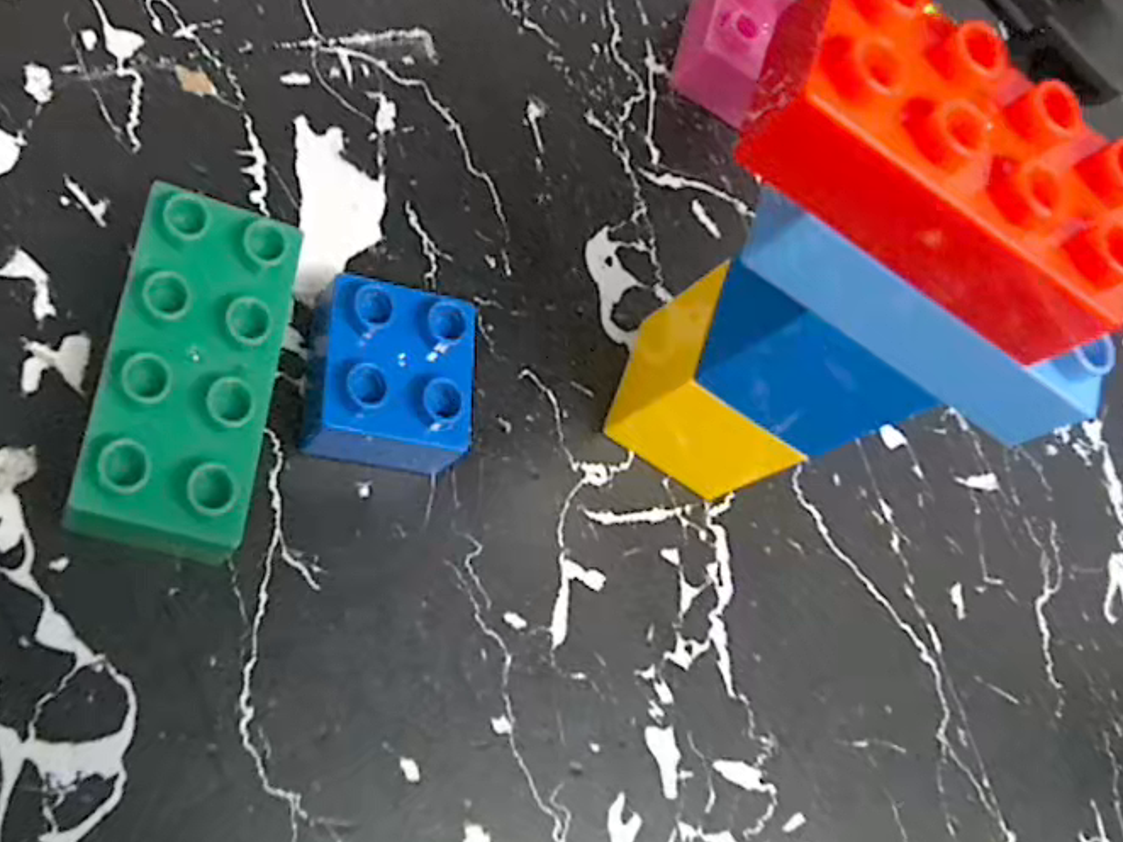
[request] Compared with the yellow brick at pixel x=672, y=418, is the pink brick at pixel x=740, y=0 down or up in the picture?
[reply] up
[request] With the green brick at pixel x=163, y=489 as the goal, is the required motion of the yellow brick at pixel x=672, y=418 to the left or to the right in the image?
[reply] left
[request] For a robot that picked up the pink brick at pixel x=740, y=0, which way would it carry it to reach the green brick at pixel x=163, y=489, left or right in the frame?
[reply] left
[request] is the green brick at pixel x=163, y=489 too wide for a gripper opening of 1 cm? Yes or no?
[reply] yes
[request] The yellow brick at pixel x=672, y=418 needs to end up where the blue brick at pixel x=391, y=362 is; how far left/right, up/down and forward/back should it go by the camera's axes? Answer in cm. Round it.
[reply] left 6, then up 1, then back 2
